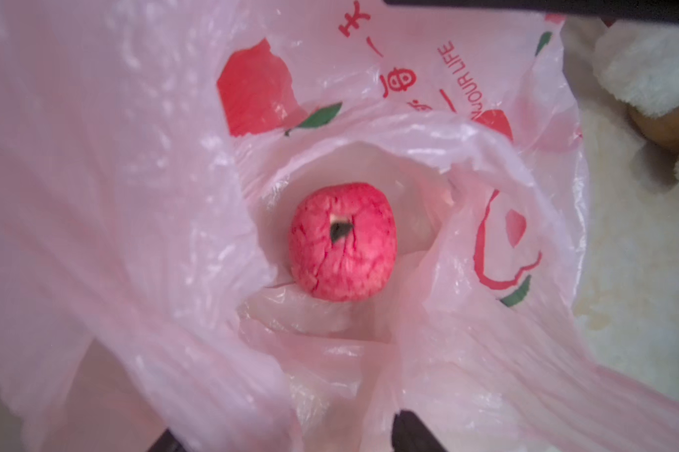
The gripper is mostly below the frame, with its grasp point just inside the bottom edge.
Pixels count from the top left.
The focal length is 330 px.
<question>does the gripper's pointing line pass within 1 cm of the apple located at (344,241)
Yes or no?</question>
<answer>No.</answer>
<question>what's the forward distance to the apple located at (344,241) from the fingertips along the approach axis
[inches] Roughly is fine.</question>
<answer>Roughly 3 in.</answer>
